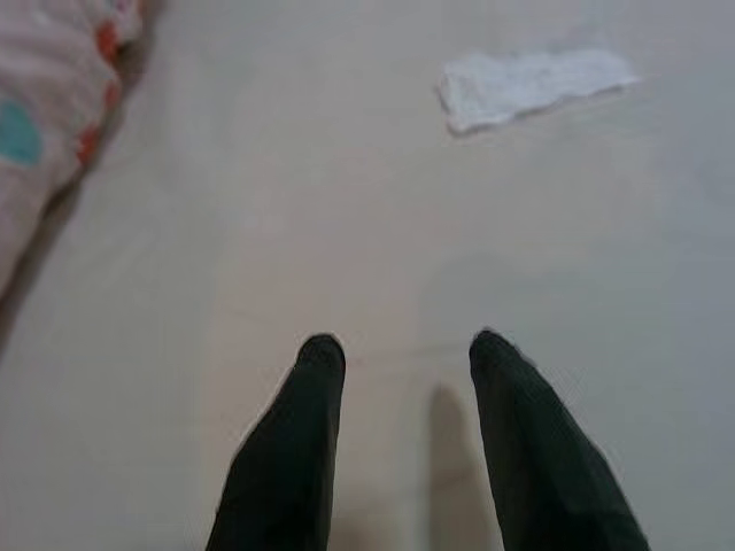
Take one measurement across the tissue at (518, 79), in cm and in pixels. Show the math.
True size ≈ 8.9 cm
Endpoints: (441, 104), (608, 51)
Apparent size = √((608 - 441)² + (104 - 51)²) = 175 px
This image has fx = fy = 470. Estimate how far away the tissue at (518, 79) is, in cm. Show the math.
Distance from the camera = focal length · true size / apparent size = 470 · 8.9 / 175 = 23.9 cm
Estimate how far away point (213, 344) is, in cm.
17.4
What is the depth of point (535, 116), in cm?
21.7
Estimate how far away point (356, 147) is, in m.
0.230
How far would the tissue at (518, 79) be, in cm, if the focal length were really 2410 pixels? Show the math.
Distance from the camera = focal length · true size / apparent size = 2410 · 8.9 / 175 = 122.6 cm
